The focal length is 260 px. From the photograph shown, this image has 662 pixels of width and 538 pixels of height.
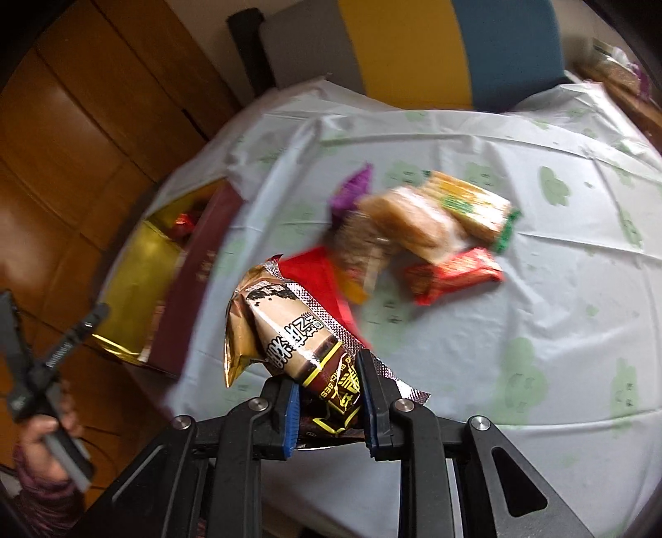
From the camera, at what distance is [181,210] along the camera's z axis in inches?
15.60

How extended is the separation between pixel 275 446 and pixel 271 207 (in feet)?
1.02

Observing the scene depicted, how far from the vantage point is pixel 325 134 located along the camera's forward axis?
1.169ft

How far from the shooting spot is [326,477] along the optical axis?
150 millimetres

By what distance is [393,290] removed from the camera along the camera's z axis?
20.6cm

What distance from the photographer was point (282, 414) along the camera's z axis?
0.238 ft

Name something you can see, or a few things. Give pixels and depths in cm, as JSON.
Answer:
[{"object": "pale green-print cloth", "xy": [517, 310], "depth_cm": 15.9}, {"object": "brown-and-gold snack packet", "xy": [286, 330], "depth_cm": 9.5}]

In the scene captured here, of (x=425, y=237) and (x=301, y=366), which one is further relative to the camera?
(x=425, y=237)

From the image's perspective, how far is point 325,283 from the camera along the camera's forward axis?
21.3 centimetres

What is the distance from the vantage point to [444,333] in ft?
0.57

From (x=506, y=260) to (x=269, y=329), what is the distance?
0.20 meters

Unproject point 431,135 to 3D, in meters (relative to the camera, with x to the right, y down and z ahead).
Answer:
(0.141, -0.211, 0.282)

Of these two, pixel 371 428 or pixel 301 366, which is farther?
pixel 301 366

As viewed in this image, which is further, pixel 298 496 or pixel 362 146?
pixel 362 146

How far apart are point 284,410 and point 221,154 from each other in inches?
23.97

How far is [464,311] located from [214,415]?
241 mm

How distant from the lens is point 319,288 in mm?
213

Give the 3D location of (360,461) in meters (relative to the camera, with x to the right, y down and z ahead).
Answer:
(0.022, 0.122, 0.149)
